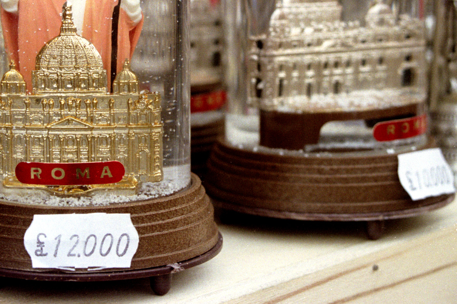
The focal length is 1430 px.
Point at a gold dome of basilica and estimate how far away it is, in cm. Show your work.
Pixel: (68, 49)
Endpoints: (45, 45), (103, 60)
Size in the image = √((103 − 45)² + (60 − 45)²) = 60 px
Real size ≈ 1.2 cm
Distance = focal length × real size ÷ size in the image = 1430 × 1.2 ÷ 60 = 28.6 cm
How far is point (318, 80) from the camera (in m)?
0.357
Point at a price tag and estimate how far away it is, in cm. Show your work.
Pixel: (81, 240)
Endpoints: (24, 242), (138, 239)
Size in the image = √((138 − 24)² + (242 − 239)²) = 114 px
Real size ≈ 2.3 cm
Distance = focal length × real size ÷ size in the image = 1430 × 2.3 ÷ 114 = 28.9 cm
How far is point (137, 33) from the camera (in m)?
0.310
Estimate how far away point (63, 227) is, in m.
0.289
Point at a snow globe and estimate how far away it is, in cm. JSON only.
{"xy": [76, 82], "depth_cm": 30.0}
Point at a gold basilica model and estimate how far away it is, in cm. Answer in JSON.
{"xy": [71, 116], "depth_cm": 30.0}
